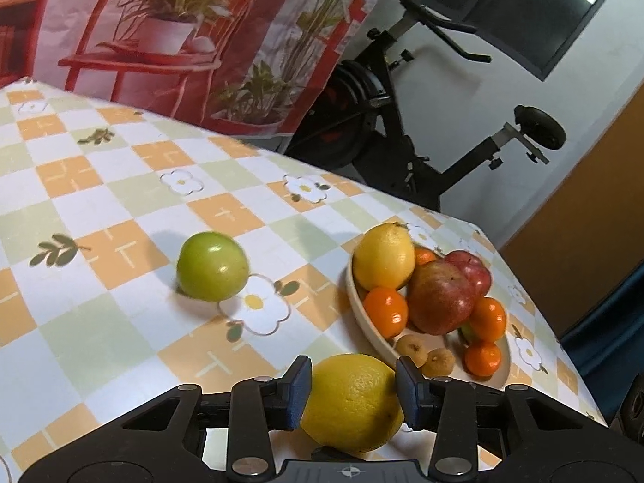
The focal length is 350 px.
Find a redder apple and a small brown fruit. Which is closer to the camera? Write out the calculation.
Redder apple: at (472, 269), depth ~ 33.2 cm
Small brown fruit: at (408, 341), depth ~ 26.1 cm
Compare the depths: 26.1 < 33.2
Closer to the camera: small brown fruit
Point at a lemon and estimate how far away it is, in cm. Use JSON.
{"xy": [352, 411], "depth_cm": 14.5}
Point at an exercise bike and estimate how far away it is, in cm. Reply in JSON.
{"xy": [336, 134], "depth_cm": 128.9}
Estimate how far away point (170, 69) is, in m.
0.625
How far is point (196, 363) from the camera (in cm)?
18.6
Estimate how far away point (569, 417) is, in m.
0.069
